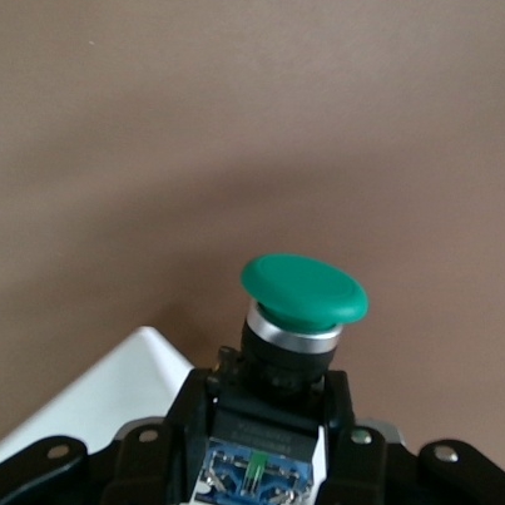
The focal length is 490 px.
In the real world, how wide is the green-capped button at 306,296?
~3.7 centimetres
What distance separates the green-capped button at 306,296 from the camera?
~13.6 centimetres
